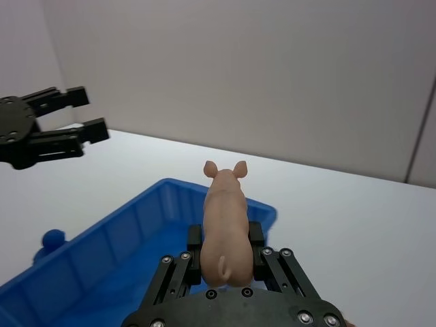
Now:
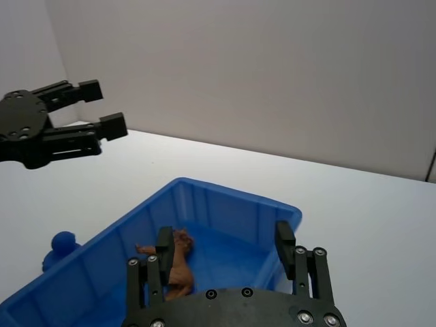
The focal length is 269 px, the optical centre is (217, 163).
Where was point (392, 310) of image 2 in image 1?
[358, 302]
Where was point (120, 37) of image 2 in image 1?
[113, 42]
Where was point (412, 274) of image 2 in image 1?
[380, 269]
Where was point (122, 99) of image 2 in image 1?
[115, 101]
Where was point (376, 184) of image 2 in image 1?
[355, 185]
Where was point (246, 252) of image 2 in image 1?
hidden
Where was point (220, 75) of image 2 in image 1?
[209, 79]
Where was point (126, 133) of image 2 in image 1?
[108, 137]
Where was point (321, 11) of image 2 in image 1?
[303, 21]
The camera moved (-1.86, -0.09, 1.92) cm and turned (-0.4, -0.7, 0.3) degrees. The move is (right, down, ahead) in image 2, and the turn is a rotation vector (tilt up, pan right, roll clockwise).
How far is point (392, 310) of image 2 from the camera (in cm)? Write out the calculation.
Match in image 1: (358, 302)
Lens distortion: small
Without the rotation = (358, 302) rotated by (0.4, 0.7, -0.3) degrees = (362, 300)
Shift in x = 362 - 392 = -30 px
Pixels from centre = 362 - 217 = 145 px
Depth = (focal length * move right - pixels from centre * move ahead) / shift = (269 * (-1.86) - 145 * 1.92) / (-30) = (-500.34 - 278.4) / (-30) = -778.74 / (-30) = 26.0 cm
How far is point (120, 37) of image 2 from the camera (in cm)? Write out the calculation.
Match in image 1: (113, 42)
Lens distortion: small
Without the rotation = (113, 42) rotated by (0.4, 0.7, -0.3) degrees = (116, 41)
Shift in x = 116 - 120 = -4 px, too small to triangulate
Depth: about 66.4 cm
